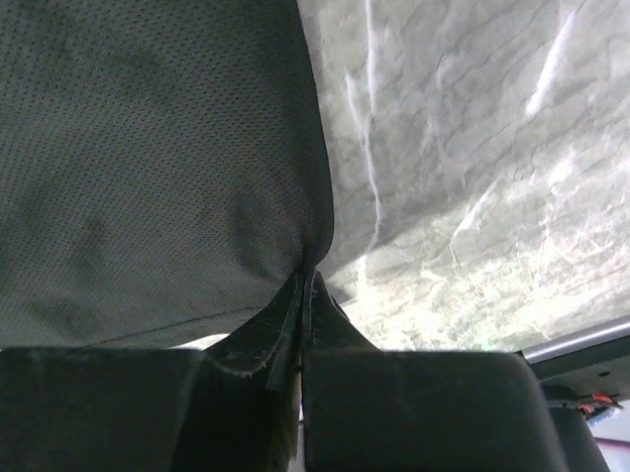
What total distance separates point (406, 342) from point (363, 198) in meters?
0.098

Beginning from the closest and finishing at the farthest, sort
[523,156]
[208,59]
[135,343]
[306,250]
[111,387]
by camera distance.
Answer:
[111,387]
[208,59]
[523,156]
[306,250]
[135,343]

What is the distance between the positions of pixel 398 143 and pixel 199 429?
0.300 ft

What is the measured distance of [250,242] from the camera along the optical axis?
13.2 centimetres

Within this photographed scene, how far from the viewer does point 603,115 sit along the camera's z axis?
10.5cm

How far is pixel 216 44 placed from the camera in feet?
0.288

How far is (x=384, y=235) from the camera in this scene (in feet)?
0.447

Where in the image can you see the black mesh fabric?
[150, 163]

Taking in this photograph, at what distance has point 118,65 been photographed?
0.091 m

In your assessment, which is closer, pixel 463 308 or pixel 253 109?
pixel 253 109

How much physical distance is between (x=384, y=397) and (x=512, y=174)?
108 mm

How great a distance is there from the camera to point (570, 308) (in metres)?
0.176

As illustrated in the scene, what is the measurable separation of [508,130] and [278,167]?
0.211 feet

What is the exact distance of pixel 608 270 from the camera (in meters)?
0.157

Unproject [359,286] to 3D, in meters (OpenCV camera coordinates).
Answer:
(0.018, 0.020, 0.158)

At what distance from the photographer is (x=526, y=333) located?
0.192 metres

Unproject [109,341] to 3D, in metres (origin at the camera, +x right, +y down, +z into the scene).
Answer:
(-0.091, 0.047, 0.177)
